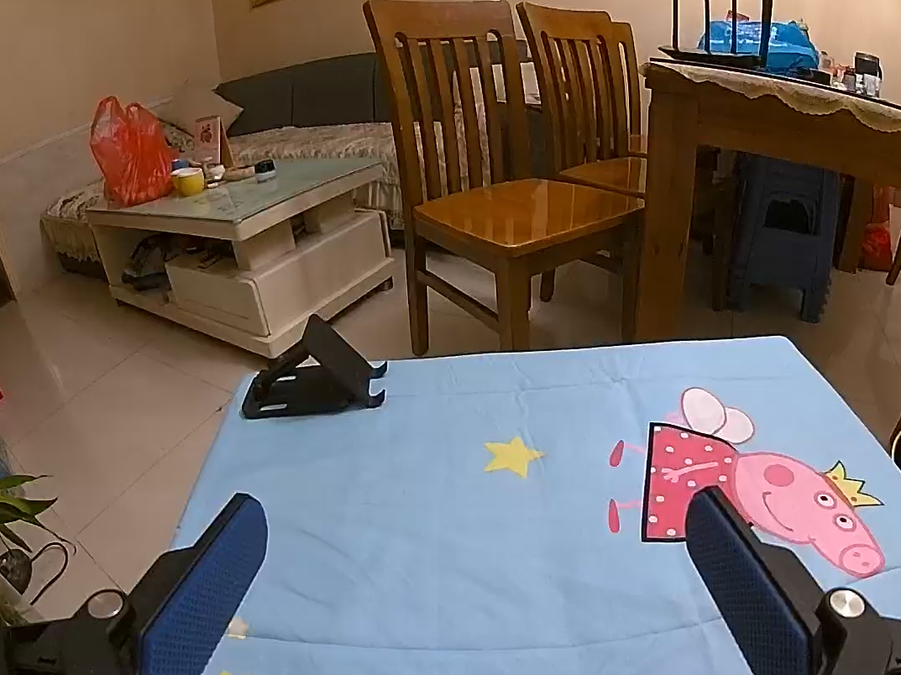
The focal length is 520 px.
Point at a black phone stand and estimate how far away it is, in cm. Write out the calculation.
Pixel: (310, 379)
Opposite edges: (309, 318), (315, 413)
Size in the image = sqrt((315 - 309)^2 + (413 - 318)^2) = 95 px
Physical size ≈ 9.1 cm
Distance from the camera = focal length * physical size / size in the image = 520 * 9.1 / 95 = 49.8 cm
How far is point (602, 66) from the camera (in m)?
1.437
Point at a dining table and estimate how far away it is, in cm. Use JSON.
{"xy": [830, 127], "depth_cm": 68.0}
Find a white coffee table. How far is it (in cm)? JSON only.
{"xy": [243, 227], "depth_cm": 118.5}
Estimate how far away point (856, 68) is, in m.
1.341
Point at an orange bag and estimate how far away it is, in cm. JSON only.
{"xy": [129, 150], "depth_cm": 147.2}
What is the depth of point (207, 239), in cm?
144.9
